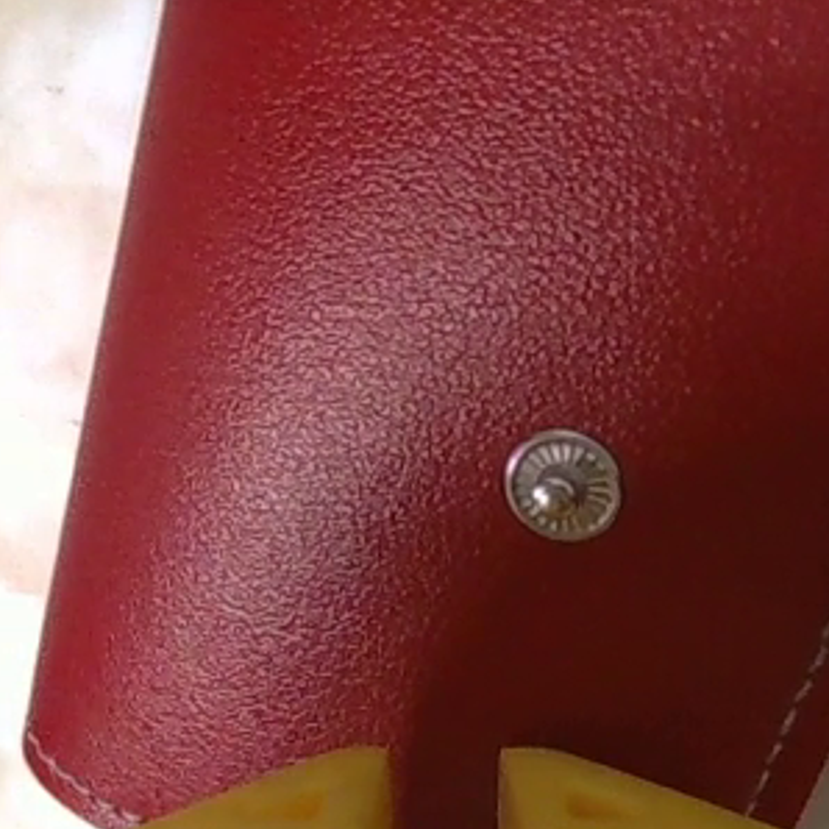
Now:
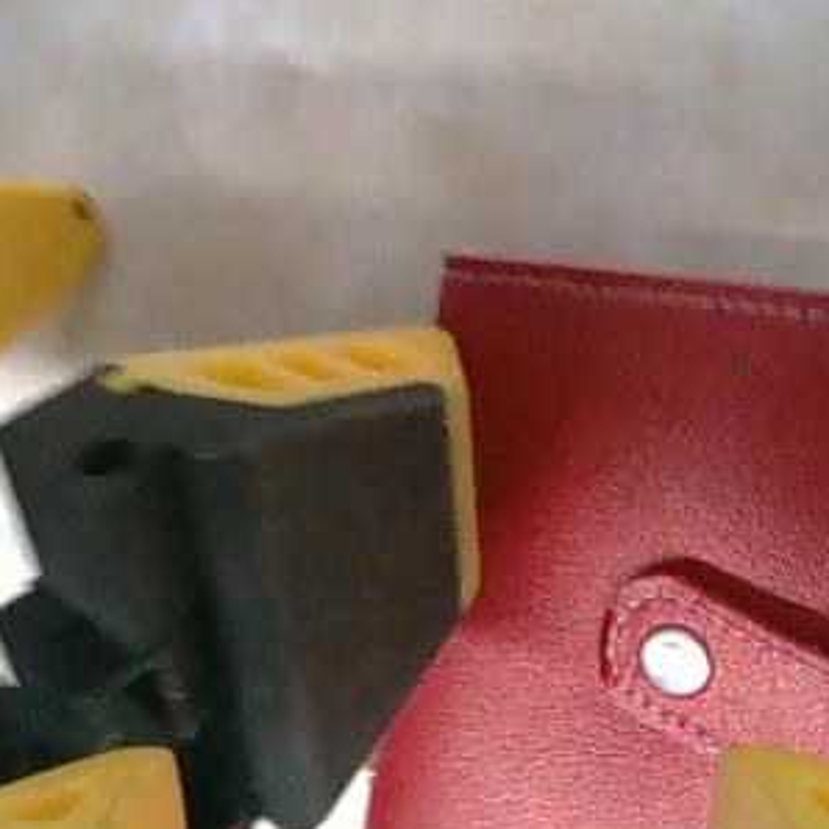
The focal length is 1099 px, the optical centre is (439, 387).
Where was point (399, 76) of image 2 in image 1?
out of view
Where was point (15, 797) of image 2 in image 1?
on the gripper
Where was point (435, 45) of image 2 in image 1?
out of view
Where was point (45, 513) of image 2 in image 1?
moved
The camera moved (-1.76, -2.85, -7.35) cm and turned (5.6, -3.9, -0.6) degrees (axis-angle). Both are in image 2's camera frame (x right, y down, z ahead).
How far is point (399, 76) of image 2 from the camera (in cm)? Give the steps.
Match in image 1: out of view, so can't triangulate
Estimated depth ~ 19.1 cm
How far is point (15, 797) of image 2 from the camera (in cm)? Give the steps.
Match in image 1: it moves with the camera, so can't triangulate
Estimated depth ~ 8.1 cm
